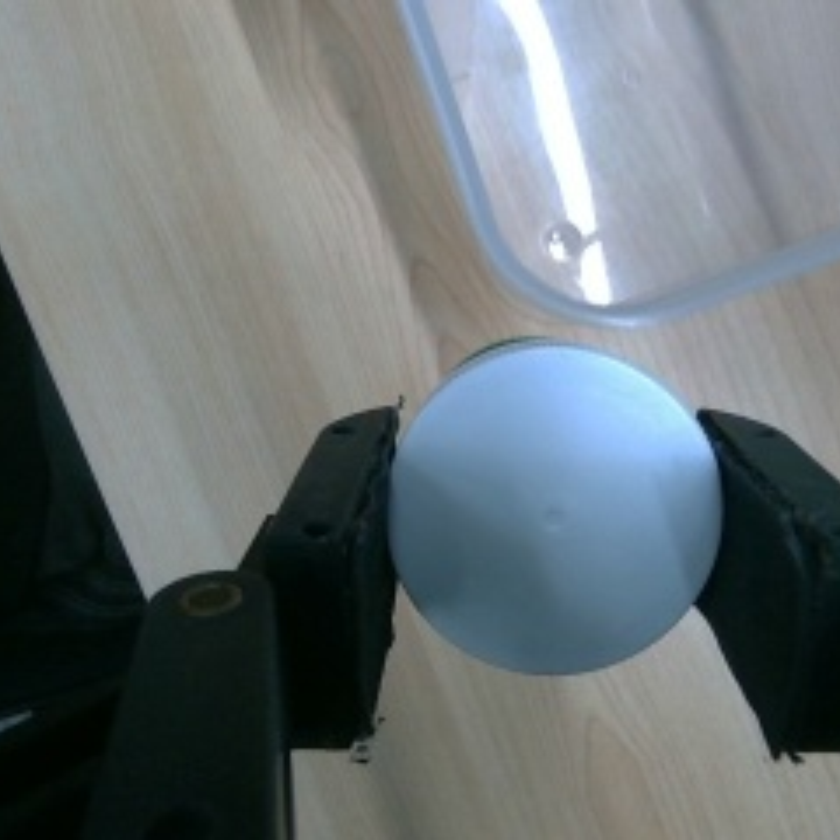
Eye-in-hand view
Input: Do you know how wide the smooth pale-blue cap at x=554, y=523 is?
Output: Best guess: 3.8cm.
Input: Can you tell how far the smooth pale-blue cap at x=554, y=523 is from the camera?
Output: 8.8cm from the camera.
